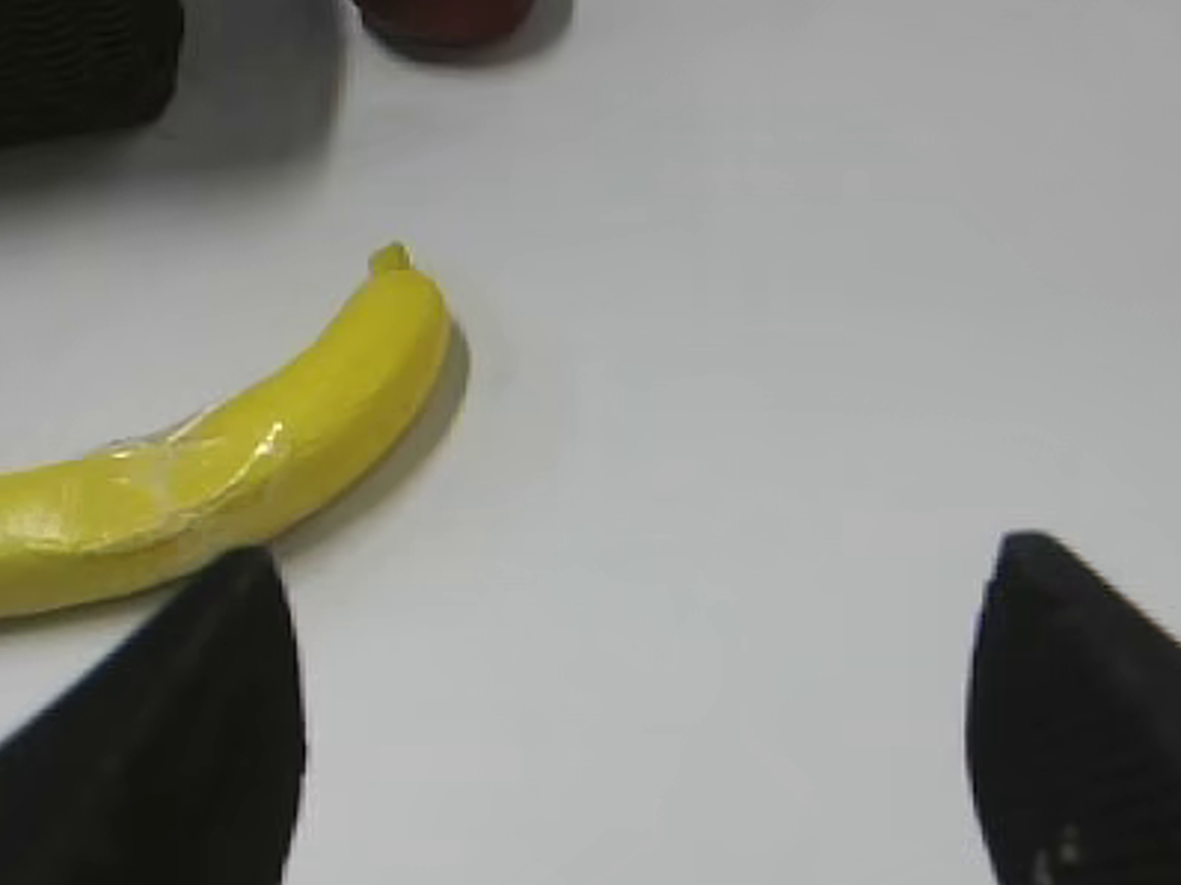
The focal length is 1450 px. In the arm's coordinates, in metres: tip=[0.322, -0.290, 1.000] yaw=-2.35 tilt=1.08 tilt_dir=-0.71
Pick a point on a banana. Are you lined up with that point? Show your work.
Banana: pixel (117, 488)
Where the gripper would land, going straight down: below the image
Offset right in the image ≈ -0.153 m
Offset up in the image ≈ 0.149 m
Image right, in the arm's axes = (cos(yaw), sin(yaw)) = (cos(-2.35), sin(-2.35)) = (-0.703, -0.711)
Image up, in the arm's axes = (-sin(yaw), cos(yaw)) = (0.711, -0.703)
Move = offset right × image right + offset up × image up = -0.153 × (-0.703, -0.711) + 0.149 × (0.711, -0.703) = (0.213, 0.004) m
Goal = tip + move = (0.322, -0.290) + (0.213, 0.004) = (0.535, -0.286) m
Distance to move = √(0.213² + 0.004²) = 0.213 m
Lined up (within 0.02 m)? 0.213 ≥ 0.02, so no
